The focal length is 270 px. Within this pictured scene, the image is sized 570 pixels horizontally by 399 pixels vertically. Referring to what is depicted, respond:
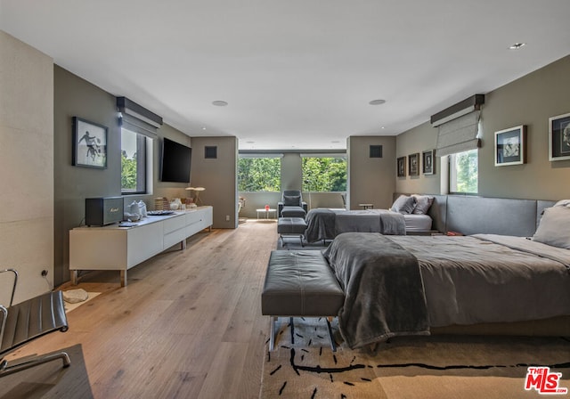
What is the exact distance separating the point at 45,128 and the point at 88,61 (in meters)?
0.82

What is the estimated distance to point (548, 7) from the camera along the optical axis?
200cm

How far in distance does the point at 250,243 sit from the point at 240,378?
3.79 metres

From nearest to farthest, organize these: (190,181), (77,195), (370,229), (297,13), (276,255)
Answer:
(297,13) → (276,255) → (77,195) → (370,229) → (190,181)

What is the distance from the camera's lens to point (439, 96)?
13.1 ft

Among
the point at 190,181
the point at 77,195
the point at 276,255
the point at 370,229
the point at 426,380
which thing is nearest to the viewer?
the point at 426,380

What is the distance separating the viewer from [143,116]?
4.50 meters

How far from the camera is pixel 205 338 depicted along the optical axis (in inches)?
77.8

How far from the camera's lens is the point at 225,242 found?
17.7 ft

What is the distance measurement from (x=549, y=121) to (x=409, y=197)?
8.70ft

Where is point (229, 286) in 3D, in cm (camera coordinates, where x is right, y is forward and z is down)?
(-62, 303, 96)

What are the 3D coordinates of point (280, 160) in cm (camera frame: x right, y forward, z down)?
(-17, 970, -137)

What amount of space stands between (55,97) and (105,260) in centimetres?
185

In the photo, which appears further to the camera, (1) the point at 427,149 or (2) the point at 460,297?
(1) the point at 427,149

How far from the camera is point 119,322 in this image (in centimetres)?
221

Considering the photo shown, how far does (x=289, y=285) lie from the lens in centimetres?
185

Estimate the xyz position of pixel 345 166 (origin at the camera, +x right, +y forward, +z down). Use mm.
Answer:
(2179, 9906, -1210)

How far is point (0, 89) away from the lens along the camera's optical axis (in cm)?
234

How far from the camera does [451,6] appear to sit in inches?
78.7

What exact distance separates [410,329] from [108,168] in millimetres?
4086

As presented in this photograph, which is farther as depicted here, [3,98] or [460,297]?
[3,98]

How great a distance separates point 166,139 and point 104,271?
8.82 ft

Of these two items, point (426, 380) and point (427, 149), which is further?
point (427, 149)
